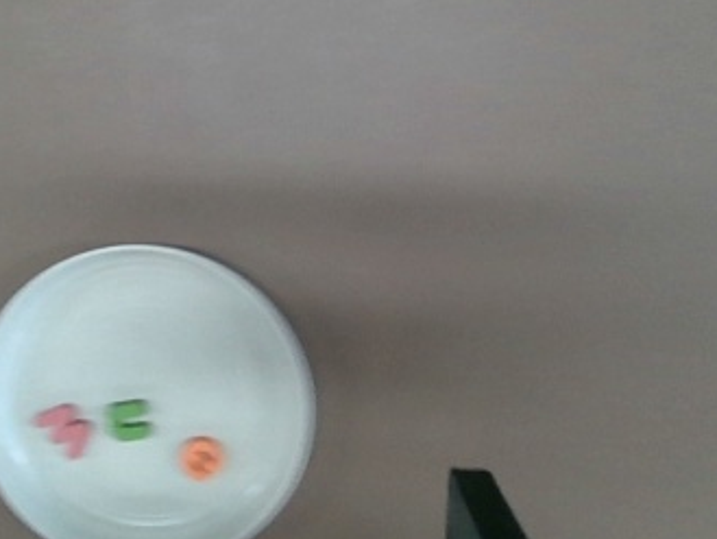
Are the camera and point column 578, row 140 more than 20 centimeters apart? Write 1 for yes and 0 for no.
1

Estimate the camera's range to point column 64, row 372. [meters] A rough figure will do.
0.51 meters.

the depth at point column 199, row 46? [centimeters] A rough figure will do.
48 centimeters.

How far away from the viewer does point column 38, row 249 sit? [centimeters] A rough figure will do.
50 centimeters.

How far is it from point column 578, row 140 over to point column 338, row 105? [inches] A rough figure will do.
6 inches.

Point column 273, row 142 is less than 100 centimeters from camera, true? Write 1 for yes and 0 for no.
1

